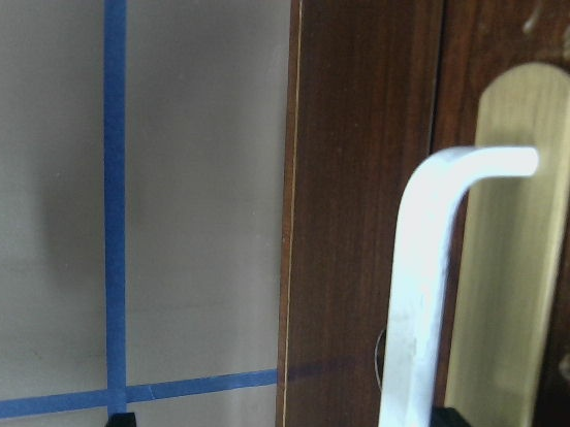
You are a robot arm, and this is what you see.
Input: on the wrist cam picture how far up or down is the white handle from where the fingers aim
(in centimeters) Positive means down.
Output: -7.6
Input: Would the gripper have to move left or right to meet the white handle?
Output: right
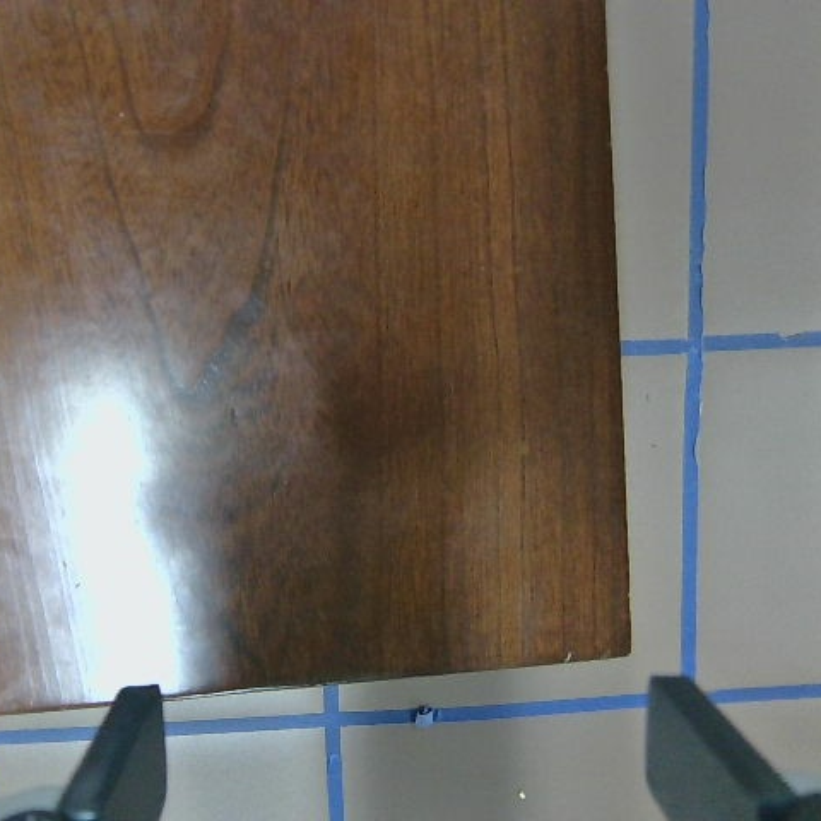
Input: on the wrist cam picture how far up or down is the glossy dark brown wooden box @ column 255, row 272 from where the fingers aim
(in centimeters) Use signs: + is down.
Output: -9.3
Input: Would the gripper have to move left or right to meet the glossy dark brown wooden box?
Output: left
